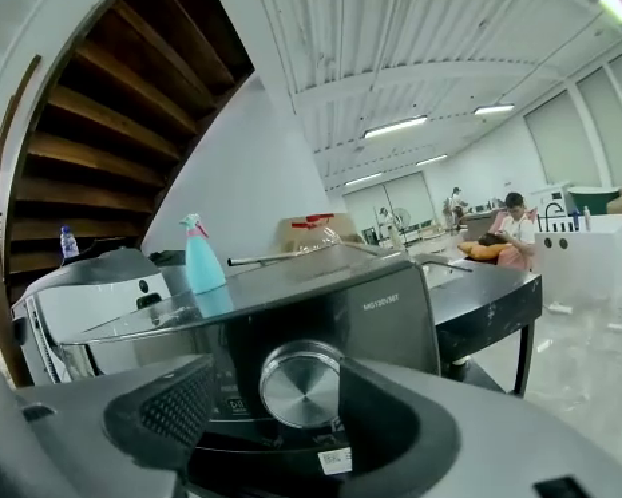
Query: Relative to the camera, is the dial at [301, 384] farther off than the surface at [399, 123]?
Result: No.
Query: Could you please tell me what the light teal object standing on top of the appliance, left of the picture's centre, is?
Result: It is a spray bottle with a pink and white nozzle.
Query: What's the length of the vector from the dial at [301, 384] to the surface at [319, 327]? (Unit: m)
Result: 0.04 meters.
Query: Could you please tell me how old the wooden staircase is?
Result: I'm sorry, but the staircase's age can't be told from this photo.
Query: Depth check: is the surface at [205, 390] in front of the surface at [372, 347] from the camera's point of view?
Result: Yes.
Query: From the camera, how far is the surface at [277, 113]? (Unit: m)
Result: 1.65 meters.
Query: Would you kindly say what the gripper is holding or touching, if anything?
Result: No clear grip; its open jaws are on either side of a silver knob.
